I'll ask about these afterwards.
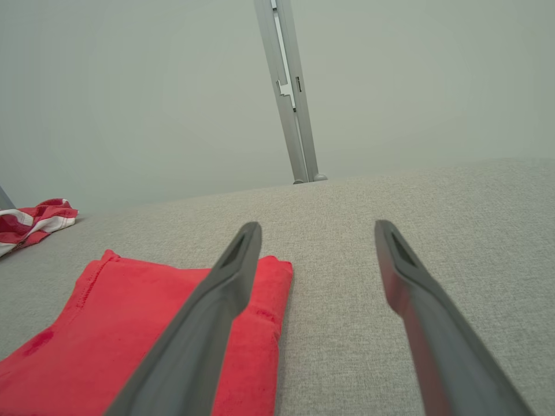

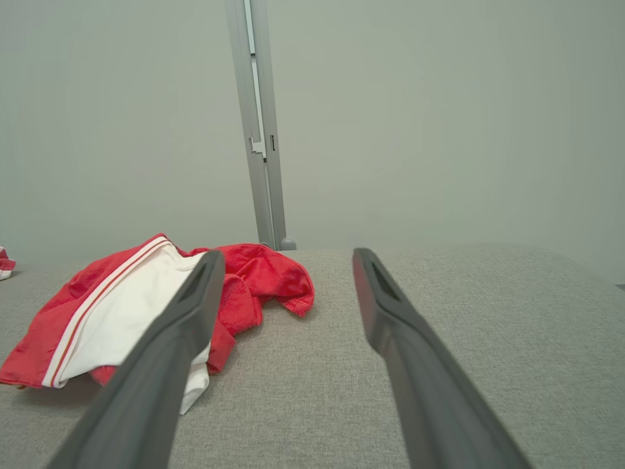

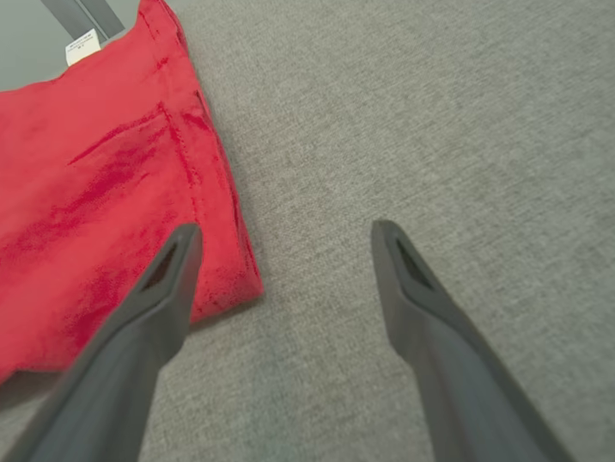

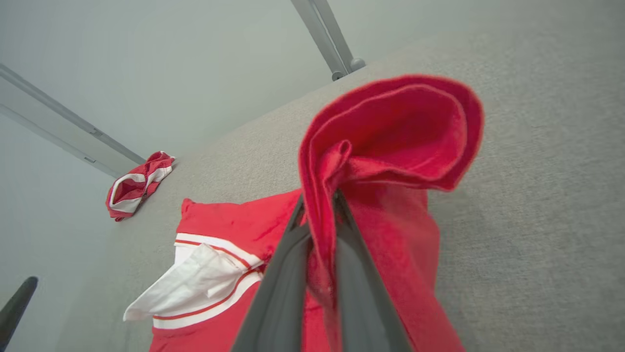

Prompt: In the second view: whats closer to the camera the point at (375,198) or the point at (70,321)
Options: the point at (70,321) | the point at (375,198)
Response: the point at (70,321)

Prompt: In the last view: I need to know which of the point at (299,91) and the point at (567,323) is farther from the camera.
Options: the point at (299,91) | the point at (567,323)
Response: the point at (299,91)

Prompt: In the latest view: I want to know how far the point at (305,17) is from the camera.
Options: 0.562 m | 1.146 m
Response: 0.562 m

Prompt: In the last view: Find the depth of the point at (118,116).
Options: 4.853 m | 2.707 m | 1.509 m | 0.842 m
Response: 0.842 m

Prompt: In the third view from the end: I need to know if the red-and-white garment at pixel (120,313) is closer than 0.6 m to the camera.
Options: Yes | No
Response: Yes

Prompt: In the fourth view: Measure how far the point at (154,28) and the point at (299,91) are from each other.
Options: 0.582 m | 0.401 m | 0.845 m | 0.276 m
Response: 0.401 m

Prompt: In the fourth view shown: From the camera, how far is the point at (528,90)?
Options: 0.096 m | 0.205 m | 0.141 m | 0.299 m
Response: 0.205 m

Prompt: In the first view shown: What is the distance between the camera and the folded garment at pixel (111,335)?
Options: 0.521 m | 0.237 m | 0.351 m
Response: 0.237 m

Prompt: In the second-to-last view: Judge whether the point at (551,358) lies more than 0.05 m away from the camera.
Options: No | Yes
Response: Yes

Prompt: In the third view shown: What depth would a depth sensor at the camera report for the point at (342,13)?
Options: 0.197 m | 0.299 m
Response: 0.197 m

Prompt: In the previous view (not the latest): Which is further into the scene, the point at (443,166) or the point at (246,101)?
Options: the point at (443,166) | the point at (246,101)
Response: the point at (246,101)

